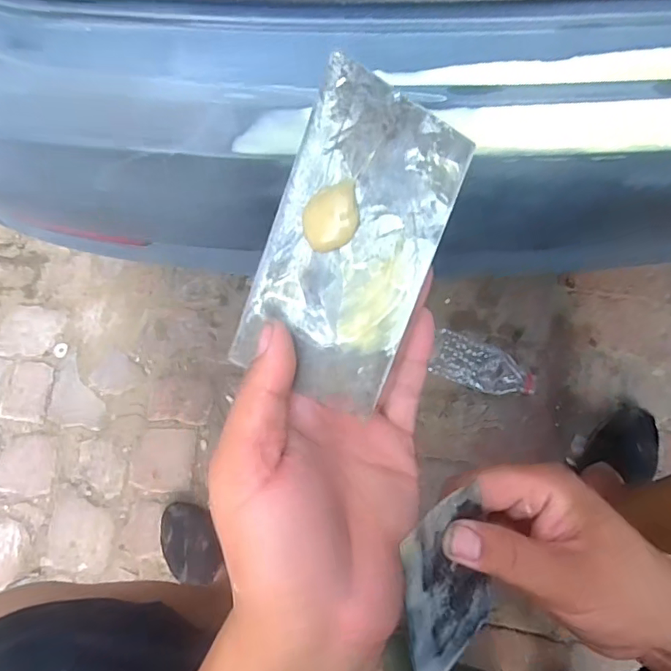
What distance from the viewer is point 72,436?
89.6 cm

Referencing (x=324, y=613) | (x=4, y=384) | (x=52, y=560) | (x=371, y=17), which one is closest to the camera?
(x=324, y=613)

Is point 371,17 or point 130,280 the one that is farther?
point 130,280

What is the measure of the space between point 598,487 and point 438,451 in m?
0.252

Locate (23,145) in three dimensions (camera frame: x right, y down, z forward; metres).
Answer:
(-0.244, -0.149, 0.397)

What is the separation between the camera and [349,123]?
220mm

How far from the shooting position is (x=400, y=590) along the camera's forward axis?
0.722 ft

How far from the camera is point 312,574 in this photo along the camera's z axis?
0.631 feet

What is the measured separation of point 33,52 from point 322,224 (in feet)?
0.903

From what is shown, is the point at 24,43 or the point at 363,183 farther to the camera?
the point at 24,43

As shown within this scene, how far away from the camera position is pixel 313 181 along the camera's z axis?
0.226 m

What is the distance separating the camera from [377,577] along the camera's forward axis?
0.208 m

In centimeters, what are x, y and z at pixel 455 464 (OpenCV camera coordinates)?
(21.0, 22.6, 88.8)

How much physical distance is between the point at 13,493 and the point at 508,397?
0.875 metres

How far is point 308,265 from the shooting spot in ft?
0.748

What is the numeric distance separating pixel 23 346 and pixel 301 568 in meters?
0.962

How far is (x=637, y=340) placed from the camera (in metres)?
0.940

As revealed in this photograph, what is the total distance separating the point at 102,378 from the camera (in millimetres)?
940

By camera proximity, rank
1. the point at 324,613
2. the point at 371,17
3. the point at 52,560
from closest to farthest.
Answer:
the point at 324,613
the point at 371,17
the point at 52,560

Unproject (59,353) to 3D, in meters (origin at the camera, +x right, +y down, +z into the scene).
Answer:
(-0.519, 0.034, 0.956)

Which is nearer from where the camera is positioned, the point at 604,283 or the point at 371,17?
the point at 371,17

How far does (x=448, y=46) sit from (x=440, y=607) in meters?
0.347

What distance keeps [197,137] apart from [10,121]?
0.477 feet
